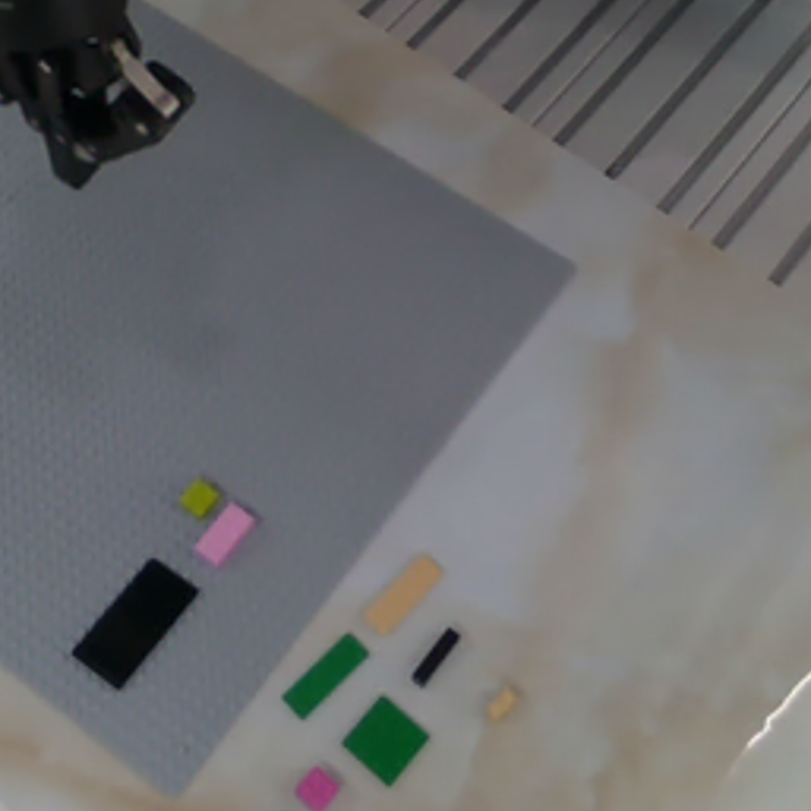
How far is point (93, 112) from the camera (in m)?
0.616
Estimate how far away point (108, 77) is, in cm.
56.0
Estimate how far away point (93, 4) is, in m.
0.529
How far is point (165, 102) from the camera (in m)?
0.570
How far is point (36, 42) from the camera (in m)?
0.531
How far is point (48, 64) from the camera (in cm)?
56.1
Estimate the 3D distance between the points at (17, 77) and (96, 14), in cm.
7.1
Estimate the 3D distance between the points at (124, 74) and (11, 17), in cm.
5.8
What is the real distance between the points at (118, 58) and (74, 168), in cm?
9.6
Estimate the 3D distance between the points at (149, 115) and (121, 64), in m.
0.022
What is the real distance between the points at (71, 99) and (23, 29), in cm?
7.6
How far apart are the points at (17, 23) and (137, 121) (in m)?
0.066
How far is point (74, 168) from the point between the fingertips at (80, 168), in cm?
2.0
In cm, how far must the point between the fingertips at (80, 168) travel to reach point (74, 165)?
2.2
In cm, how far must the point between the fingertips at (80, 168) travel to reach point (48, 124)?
4.4
